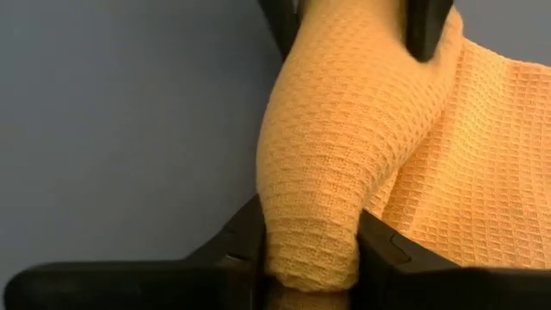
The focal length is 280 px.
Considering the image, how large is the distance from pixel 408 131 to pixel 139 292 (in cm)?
8.7

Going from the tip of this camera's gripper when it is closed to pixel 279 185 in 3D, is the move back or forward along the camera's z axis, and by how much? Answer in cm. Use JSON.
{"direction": "back", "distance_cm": 3.1}

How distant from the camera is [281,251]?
0.07 m

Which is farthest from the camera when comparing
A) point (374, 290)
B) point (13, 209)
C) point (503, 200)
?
point (503, 200)

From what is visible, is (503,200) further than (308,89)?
Yes

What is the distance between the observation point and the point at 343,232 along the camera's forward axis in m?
0.07

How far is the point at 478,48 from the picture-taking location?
132mm

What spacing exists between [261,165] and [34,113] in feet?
0.28

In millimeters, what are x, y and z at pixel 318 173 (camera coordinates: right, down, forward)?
(12, 5, 77)

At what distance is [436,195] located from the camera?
0.372 feet

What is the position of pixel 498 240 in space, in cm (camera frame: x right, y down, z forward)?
(9.0, 3.4, 11.2)

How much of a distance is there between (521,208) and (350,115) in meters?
0.09

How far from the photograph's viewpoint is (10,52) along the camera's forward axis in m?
0.10

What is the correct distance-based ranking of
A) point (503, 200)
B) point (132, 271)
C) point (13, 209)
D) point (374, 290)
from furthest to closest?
point (503, 200), point (13, 209), point (374, 290), point (132, 271)

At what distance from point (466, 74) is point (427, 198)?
0.06 metres

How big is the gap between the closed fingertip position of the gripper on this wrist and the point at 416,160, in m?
0.05

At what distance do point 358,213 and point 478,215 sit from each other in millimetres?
70

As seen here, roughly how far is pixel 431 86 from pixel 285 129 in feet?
0.20

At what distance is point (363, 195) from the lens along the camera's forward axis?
82 mm

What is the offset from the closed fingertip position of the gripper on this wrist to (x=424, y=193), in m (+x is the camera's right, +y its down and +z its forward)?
(0.050, -0.004, 0.003)

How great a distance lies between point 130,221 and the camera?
0.319ft

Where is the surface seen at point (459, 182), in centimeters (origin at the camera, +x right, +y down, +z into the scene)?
(7.8, 1.1, 11.7)

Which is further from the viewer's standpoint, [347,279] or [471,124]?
[471,124]

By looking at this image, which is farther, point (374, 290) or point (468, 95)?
point (468, 95)

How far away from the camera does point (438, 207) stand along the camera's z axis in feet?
0.37

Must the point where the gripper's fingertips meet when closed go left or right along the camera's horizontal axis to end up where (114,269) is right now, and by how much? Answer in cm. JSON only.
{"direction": "left", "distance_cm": 3.0}

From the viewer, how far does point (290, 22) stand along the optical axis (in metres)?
0.10
